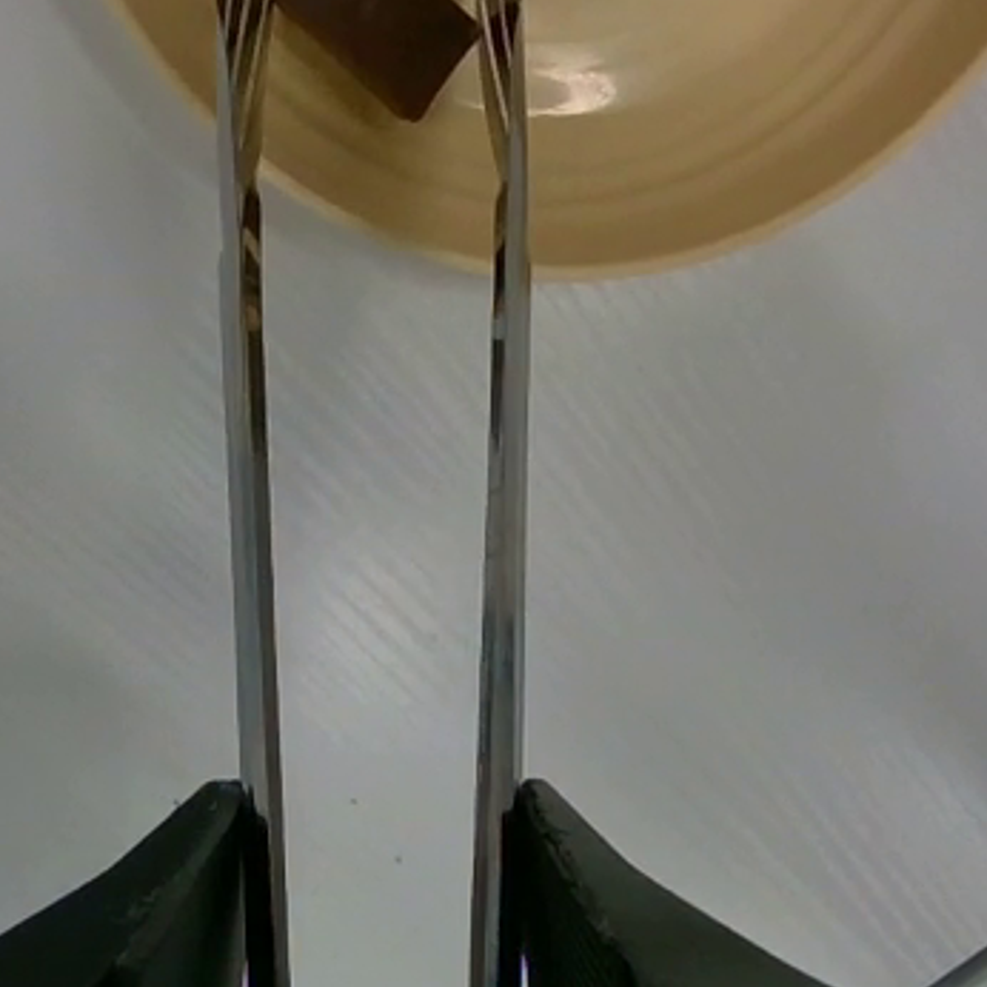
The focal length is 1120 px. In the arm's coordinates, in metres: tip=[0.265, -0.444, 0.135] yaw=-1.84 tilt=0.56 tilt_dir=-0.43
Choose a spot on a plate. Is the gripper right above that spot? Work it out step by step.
Plate: at (706, 106)
Where the gripper would land: (330, 588)
Offset right in the picture ≈ 0.080 m
Offset up in the picture ≈ 0.102 m
Picture right, in the arm's axes = (cos(yaw), sin(yaw)) = (cos(-1.84), sin(-1.84)) = (-0.266, -0.964)
Picture up, in the arm's axes = (-sin(yaw), cos(yaw)) = (0.964, -0.266)
Move = offset right × picture right + offset up × picture up = 0.080 × (-0.266, -0.964) + 0.102 × (0.964, -0.266) = (0.077, -0.104) m
Goal = tip + move = (0.265, -0.444) + (0.077, -0.104) = (0.342, -0.548) m
Distance to move = √(0.077² + (-0.104)²) = 0.129 m
Lined up (within 0.02 m)? 0.129 ≥ 0.02, so no
